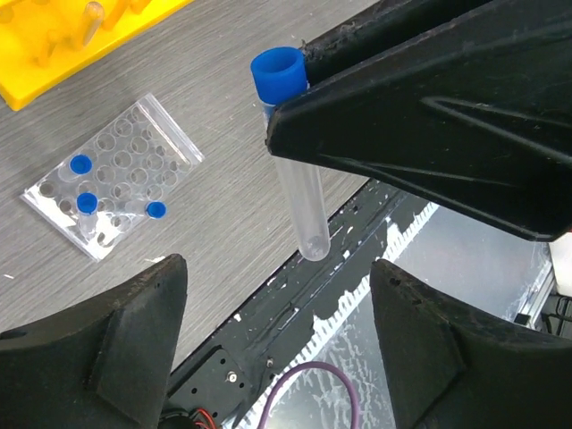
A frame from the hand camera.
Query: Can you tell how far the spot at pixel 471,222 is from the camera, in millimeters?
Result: 719
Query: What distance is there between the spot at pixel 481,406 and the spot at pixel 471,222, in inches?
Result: 28.5
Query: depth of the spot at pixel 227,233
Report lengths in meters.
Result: 0.420
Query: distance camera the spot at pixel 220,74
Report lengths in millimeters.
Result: 409
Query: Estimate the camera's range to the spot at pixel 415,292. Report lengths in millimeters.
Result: 104
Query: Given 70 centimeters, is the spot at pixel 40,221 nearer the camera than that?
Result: yes
